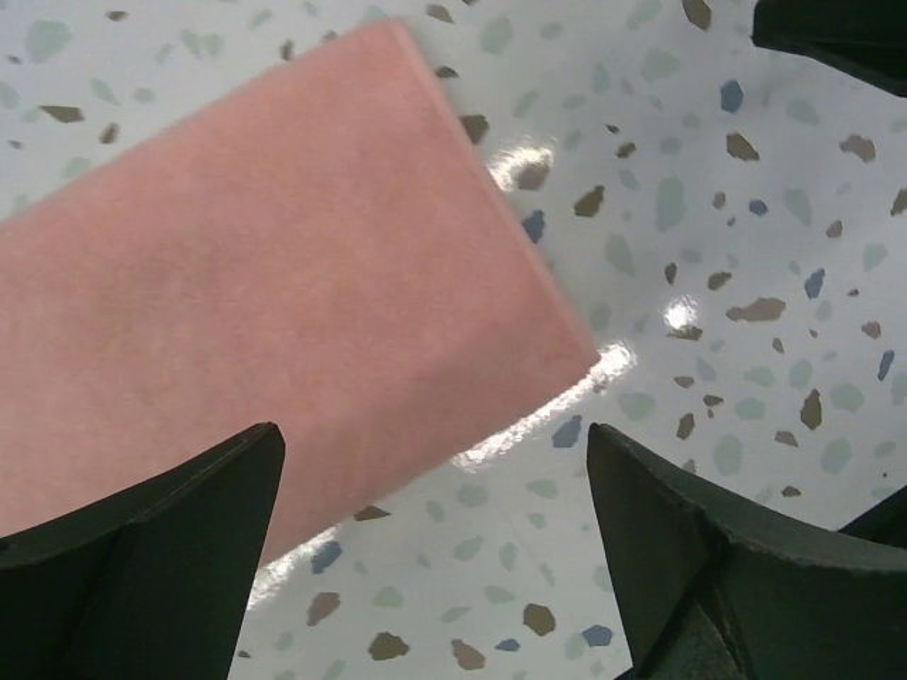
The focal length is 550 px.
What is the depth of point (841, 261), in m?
0.28
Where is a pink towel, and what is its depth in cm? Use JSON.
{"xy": [306, 261], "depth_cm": 26.2}
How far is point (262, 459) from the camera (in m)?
0.13
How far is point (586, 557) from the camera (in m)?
0.28
